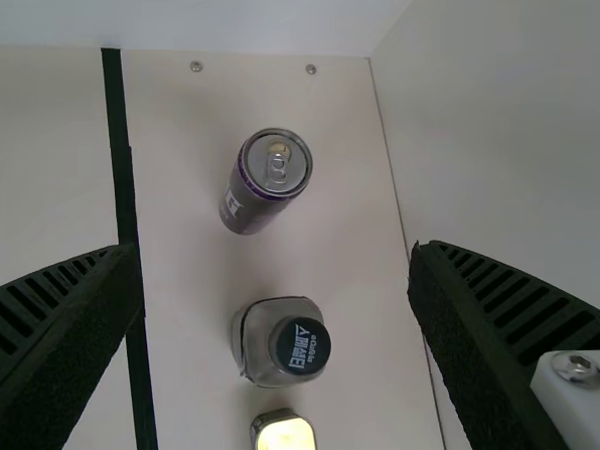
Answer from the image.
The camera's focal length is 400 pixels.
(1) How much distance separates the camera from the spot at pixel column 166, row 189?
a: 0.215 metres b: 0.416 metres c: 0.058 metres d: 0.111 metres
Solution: b: 0.416 metres
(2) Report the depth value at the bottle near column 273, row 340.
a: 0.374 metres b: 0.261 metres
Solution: b: 0.261 metres
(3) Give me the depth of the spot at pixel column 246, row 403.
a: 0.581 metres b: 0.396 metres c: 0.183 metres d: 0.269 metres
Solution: b: 0.396 metres
